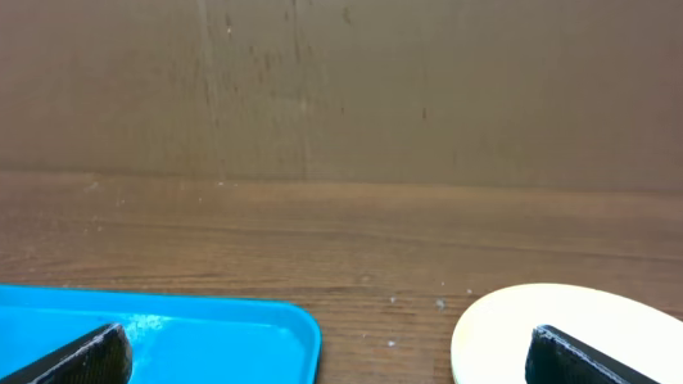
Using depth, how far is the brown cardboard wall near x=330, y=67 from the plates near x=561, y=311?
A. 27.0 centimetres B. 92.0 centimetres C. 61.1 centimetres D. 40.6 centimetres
D.

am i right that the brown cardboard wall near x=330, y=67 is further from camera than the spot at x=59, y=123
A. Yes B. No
B.

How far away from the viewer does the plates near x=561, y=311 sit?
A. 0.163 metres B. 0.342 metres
B.

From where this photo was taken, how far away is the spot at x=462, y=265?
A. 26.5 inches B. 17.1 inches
B.

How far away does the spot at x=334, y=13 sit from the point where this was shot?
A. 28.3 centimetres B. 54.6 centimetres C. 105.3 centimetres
B.

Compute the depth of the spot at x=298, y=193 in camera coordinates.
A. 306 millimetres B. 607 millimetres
B.

